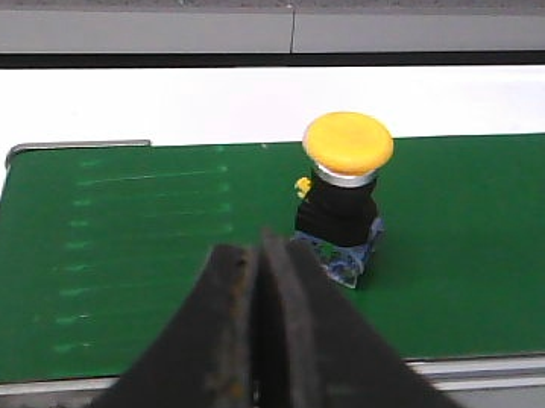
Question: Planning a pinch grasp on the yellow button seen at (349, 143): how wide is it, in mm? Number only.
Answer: 37

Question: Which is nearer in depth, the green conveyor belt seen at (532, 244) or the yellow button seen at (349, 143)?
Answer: yellow button

